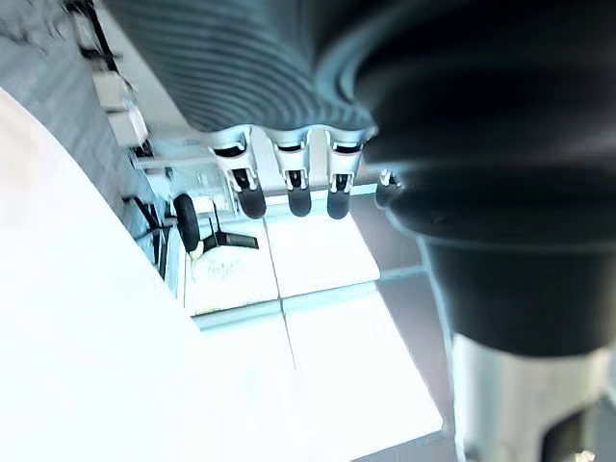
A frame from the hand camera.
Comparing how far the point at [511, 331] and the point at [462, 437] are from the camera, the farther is the point at [462, 437].
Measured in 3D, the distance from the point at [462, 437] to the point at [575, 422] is 29 millimeters.
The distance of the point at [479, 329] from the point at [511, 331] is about 6 millimeters.
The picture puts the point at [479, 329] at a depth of 65 millimeters.
